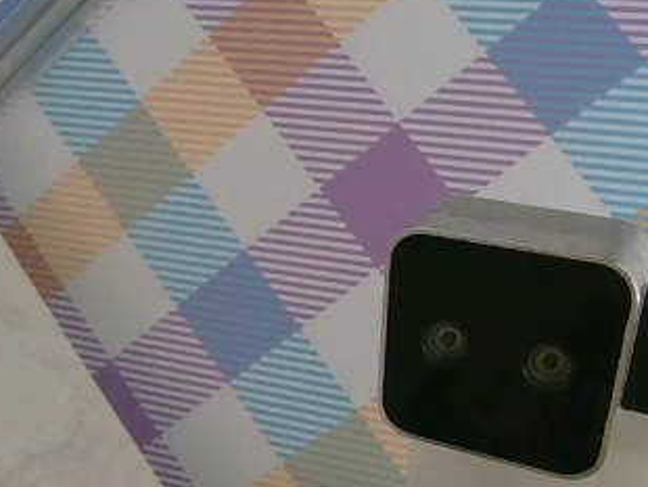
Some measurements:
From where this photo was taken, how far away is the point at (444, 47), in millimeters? 710 millimeters
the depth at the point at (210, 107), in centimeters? 77.0 centimeters
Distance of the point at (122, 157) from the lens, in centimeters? 79.6 centimeters
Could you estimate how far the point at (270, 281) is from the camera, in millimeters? 748 millimeters
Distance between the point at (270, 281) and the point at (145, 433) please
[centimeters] 19.8 centimeters
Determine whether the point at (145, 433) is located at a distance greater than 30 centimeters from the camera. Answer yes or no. yes
